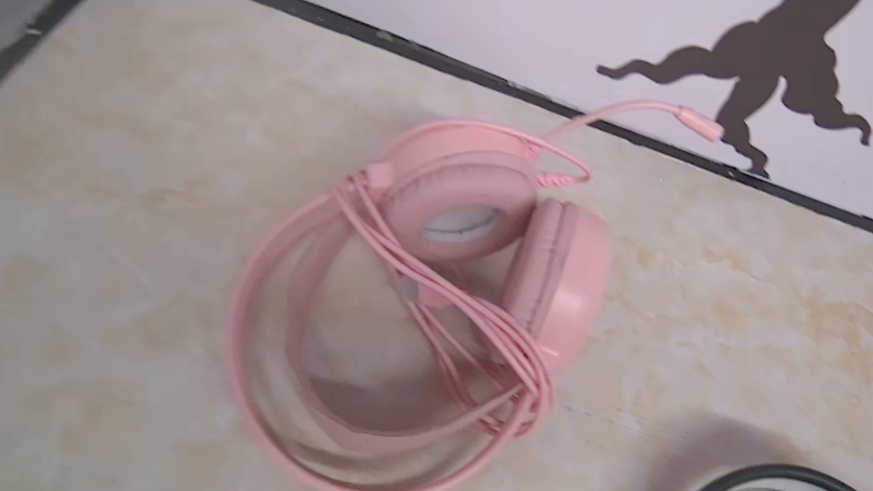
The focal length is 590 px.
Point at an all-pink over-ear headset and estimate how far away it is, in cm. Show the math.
Position in the image: (440, 204)
Endpoints: (331, 190), (581, 347)
Span in the image = √((581 − 331)² + (347 − 190)²) = 295 px
Physical span ≈ 16.0 cm
Depth = focal length × physical span / span in the image = 590 × 16.0 / 295 = 32.0 cm
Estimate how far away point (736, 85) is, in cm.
52.4
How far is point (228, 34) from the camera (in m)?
0.476
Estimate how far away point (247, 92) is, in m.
0.451
